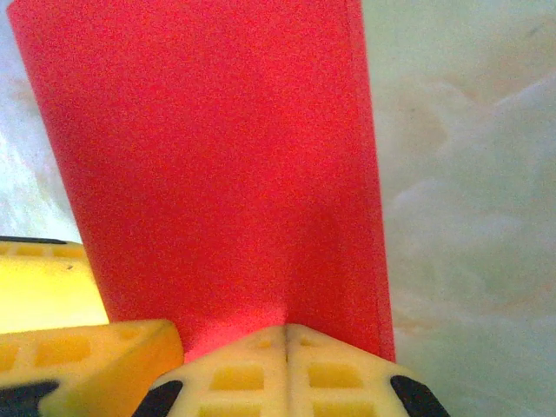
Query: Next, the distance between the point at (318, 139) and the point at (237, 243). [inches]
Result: 1.4 in
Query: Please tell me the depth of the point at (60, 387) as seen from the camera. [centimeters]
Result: 6.2 cm
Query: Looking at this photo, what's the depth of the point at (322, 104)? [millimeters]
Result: 67 mm
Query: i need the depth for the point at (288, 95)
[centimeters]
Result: 7.0 cm
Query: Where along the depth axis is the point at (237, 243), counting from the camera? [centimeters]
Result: 8.8 cm
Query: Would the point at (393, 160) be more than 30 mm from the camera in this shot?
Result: yes
